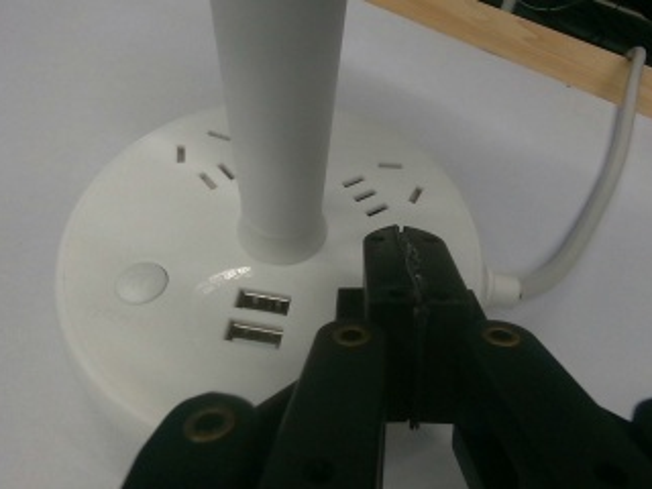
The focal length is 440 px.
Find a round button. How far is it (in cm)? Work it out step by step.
Location: (141, 284)
Endpoints: (123, 301), (159, 265)
Apparent span = sqrt((159 - 123)^2 + (301 - 265)^2) = 51 px
Real span ≈ 1.2 cm
Depth = focal length * real span / apparent span = 440 * 1.2 / 51 = 10.4 cm
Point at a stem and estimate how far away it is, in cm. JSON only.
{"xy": [276, 123], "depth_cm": 8.4}
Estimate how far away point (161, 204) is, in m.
0.123
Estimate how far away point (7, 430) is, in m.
0.113
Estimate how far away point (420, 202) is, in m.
0.136
